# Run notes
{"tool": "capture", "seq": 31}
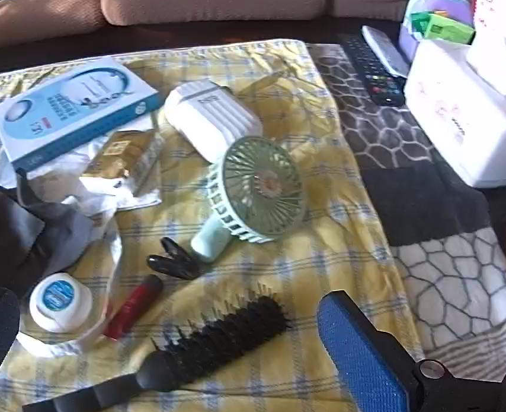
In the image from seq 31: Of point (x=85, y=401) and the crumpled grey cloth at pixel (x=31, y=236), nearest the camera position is point (x=85, y=401).
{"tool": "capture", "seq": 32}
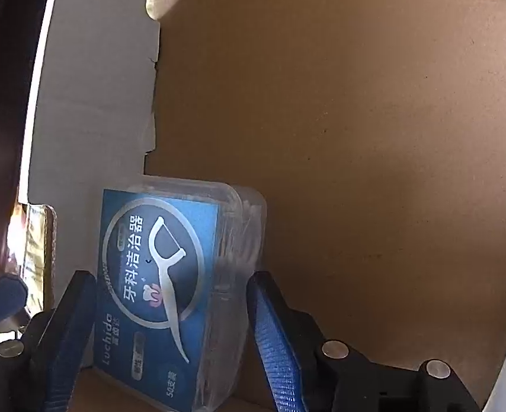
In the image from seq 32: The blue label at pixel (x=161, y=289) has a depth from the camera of 12.0 cm.
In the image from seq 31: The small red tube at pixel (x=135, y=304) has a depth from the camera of 23.8 cm.
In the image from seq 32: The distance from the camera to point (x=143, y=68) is 15.4 cm.
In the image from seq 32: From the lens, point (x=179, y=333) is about 11.7 cm away.
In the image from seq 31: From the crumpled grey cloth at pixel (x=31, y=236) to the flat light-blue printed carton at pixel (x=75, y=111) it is 16.9 cm.
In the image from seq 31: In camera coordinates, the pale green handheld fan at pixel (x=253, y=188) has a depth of 27.3 cm.
